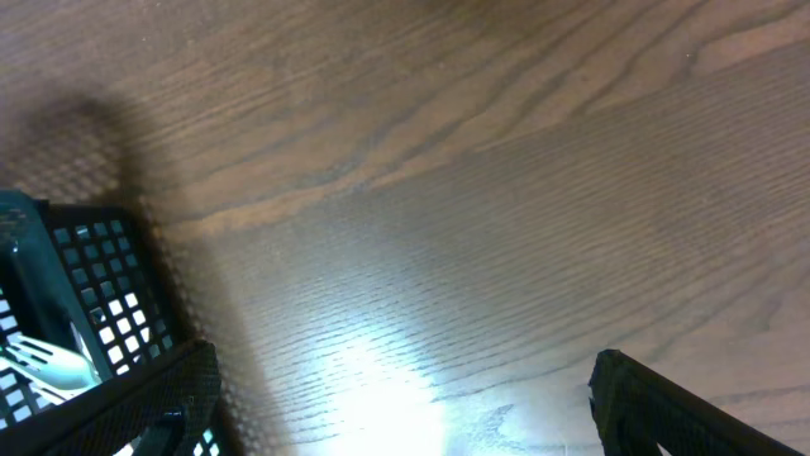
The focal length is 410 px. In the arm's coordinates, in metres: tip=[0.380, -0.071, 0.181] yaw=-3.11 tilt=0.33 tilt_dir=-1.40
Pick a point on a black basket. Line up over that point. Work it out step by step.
Black basket: at (80, 279)
Going straight down, the gripper lands at: (415, 247)
Error right in the picture ≈ -0.187 m
Error up in the picture ≈ -0.010 m
Picture right, in the arm's axes = (cos(yaw), sin(yaw)) = (cos(-3.11), sin(-3.11)) = (-1.000, -0.032)
Picture up, in the arm's axes = (-sin(yaw), cos(yaw)) = (0.032, -1.000)
Move = error right * picture right + error up * picture up = -0.187 * (-1.000, -0.032) + (-0.010) * (0.032, -1.000) = (0.187, 0.016) m
Target = tip + move = (0.380, -0.071) + (0.187, 0.016) = (0.567, -0.055) m
Length of the move = sqrt(0.187^2 + 0.016^2) = 0.188 m
Lined up before moving (within 0.02 m)? 0.188 >= 0.02, so no
